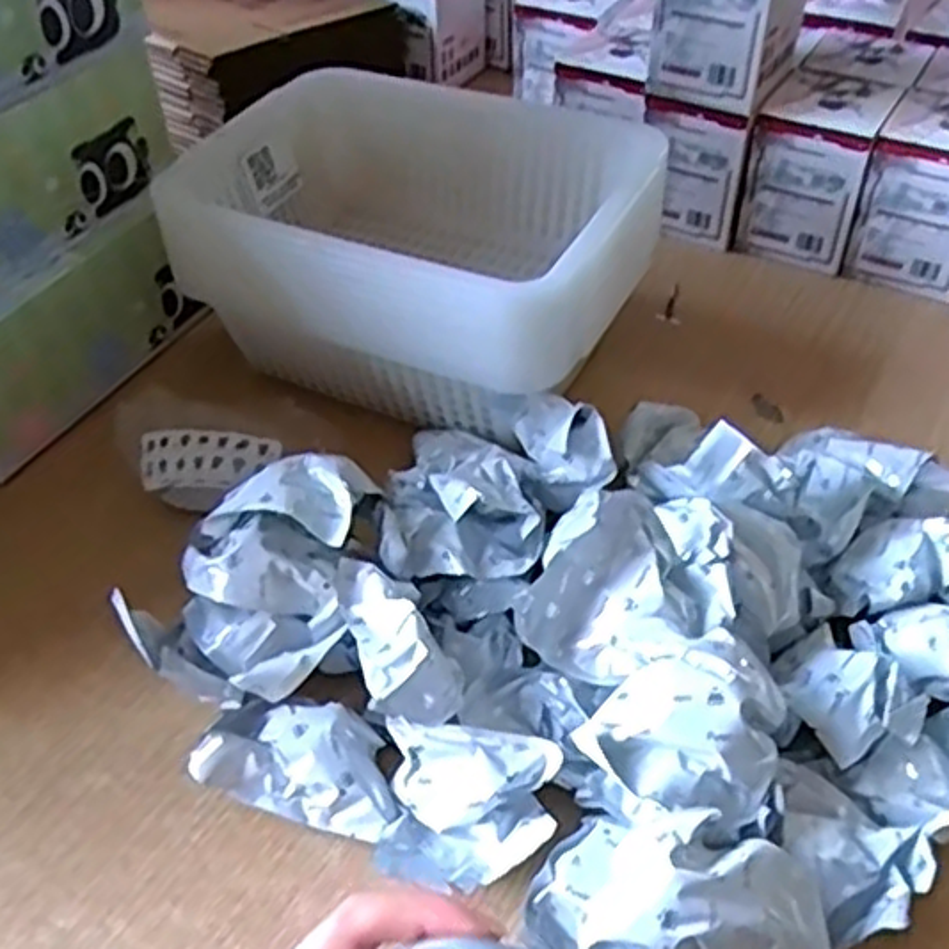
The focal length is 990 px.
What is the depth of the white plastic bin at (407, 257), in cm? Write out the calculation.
Edges: (151, 187), (634, 290)
Actual size ≈ 31.2 cm
Size in the image = √((634 − 151)² + (290 − 187)²) = 494 px
Distance = focal length × actual size / size in the image = 990 × 31.2 / 494 = 62.5 cm
